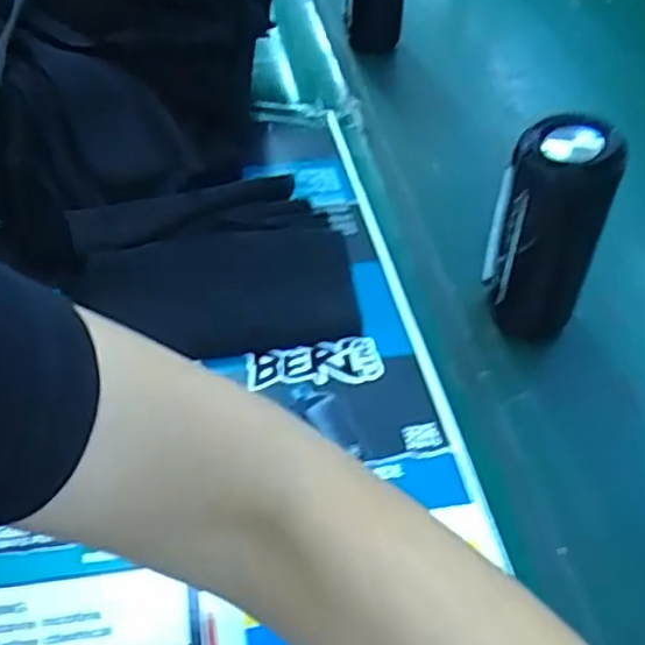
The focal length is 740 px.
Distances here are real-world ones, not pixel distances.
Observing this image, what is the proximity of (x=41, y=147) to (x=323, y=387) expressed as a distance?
9.21 inches

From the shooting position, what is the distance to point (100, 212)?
47.9cm

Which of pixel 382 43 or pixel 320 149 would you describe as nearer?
pixel 320 149

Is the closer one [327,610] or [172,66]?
[327,610]

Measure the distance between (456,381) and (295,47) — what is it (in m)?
0.46

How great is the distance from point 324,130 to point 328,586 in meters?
0.47

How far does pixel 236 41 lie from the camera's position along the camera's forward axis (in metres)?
0.49

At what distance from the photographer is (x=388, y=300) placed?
0.51 meters

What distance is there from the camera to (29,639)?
1.110ft

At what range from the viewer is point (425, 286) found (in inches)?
21.08

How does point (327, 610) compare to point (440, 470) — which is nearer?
point (327, 610)

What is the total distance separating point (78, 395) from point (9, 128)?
31.6 centimetres

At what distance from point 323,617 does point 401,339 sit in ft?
0.83

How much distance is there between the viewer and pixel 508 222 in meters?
0.47

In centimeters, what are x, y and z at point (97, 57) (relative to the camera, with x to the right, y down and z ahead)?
(-14.9, -17.5, 48.7)

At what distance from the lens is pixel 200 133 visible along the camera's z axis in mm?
580

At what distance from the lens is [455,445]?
0.43 meters

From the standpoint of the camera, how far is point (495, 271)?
498 millimetres

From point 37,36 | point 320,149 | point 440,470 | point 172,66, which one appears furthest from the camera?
point 320,149

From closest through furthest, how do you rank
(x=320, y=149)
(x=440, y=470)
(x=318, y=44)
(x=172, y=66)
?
(x=440, y=470), (x=172, y=66), (x=320, y=149), (x=318, y=44)

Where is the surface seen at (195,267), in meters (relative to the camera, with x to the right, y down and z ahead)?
(-0.085, -0.037, 0.489)

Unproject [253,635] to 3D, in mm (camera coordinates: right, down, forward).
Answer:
(-33, 148, 347)

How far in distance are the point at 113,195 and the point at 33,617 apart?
262mm
